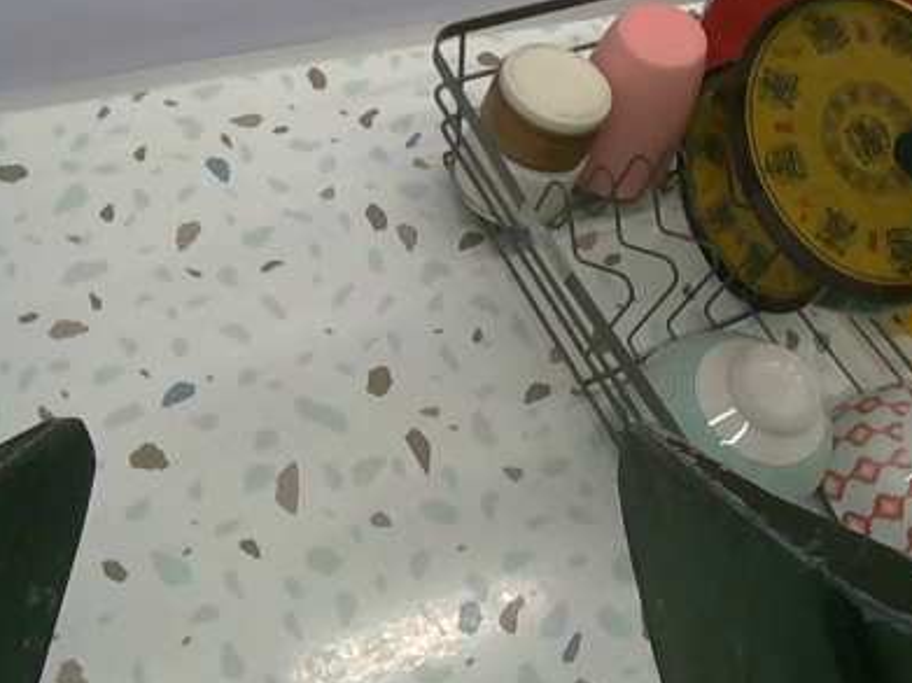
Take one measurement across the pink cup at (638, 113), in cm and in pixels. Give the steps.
True span ≈ 12.0 cm
Opposite edges: (625, 198), (657, 2)
Apparent span = √((657 − 625)² + (198 − 2)²) = 199 px
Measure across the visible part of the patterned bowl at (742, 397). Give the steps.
True span ≈ 9.7 cm
Opposite edges: (655, 355), (828, 446)
Apparent span = √((828 − 655)² + (446 − 355)²) = 195 px
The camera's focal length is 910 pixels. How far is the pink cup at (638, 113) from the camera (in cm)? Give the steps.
Distance from the camera = focal length × true span / apparent span = 910 × 12.0 / 199 = 54.9 cm
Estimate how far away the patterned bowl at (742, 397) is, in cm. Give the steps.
Distance from the camera = focal length × true span / apparent span = 910 × 9.7 / 195 = 45.3 cm
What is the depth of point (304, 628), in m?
0.439
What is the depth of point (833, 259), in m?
0.431
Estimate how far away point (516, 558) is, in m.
0.474
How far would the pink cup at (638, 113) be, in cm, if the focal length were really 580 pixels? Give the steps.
Distance from the camera = focal length × true span / apparent span = 580 × 12.0 / 199 = 35.0 cm
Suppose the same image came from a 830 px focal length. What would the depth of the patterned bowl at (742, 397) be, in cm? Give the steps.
Distance from the camera = focal length × true span / apparent span = 830 × 9.7 / 195 = 41.3 cm
